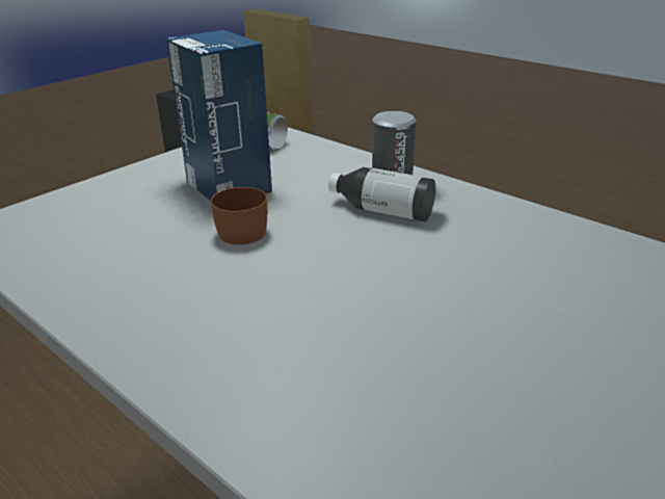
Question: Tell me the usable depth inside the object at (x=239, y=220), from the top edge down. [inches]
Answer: ~1.9 inches

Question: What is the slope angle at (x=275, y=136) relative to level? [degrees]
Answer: ~90 degrees

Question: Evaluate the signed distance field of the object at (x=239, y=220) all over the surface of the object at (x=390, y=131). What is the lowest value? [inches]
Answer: ~7.6 inches

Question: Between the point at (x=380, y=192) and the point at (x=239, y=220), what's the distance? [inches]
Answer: ~8.2 inches

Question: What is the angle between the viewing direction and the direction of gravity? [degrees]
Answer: ~60 degrees

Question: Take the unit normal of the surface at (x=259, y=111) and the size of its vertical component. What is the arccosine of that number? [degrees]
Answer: ~90 degrees

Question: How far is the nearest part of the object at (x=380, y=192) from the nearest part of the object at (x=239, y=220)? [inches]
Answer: ~4.5 inches

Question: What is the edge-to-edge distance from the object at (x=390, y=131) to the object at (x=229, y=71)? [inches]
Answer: ~6.3 inches

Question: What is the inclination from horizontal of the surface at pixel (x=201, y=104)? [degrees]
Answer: ~90 degrees

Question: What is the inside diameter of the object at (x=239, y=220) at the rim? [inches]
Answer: ~3.0 inches

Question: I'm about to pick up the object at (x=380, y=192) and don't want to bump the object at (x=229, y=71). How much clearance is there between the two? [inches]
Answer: ~4.1 inches

